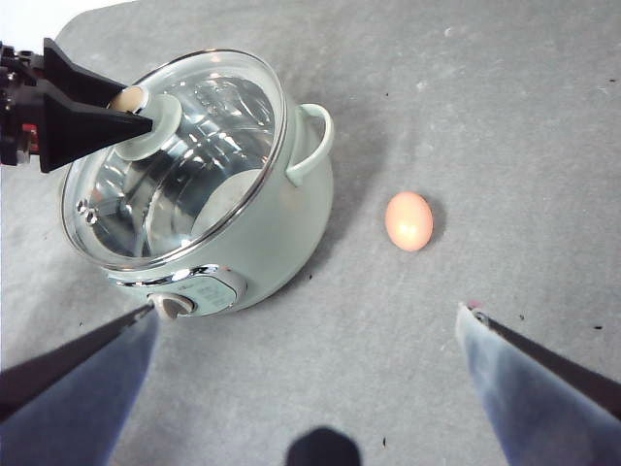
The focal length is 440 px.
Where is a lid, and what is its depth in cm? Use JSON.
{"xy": [139, 208], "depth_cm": 47.0}
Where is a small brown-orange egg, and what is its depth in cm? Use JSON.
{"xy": [408, 213], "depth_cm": 39.3}
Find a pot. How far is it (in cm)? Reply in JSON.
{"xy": [201, 213], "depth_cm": 51.0}
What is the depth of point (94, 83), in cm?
35.6
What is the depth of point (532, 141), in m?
0.42
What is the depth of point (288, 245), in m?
0.39
